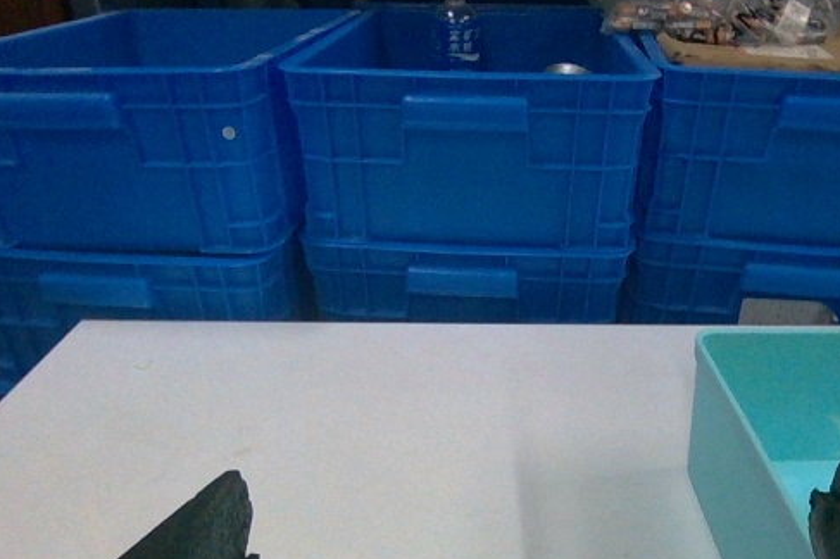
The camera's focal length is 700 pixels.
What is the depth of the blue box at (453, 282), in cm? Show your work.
Actual size ~ 29.5 cm
Opposite edges: (313, 277), (620, 289)
Size in pixels = sqrt((620 - 313)**2 + (289 - 277)**2) = 307 px
Distance = focal length * actual size / size in pixels = 700 * 29.5 / 307 = 67.3 cm
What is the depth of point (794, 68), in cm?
69.9
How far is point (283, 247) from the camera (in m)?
0.642
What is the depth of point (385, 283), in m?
0.673
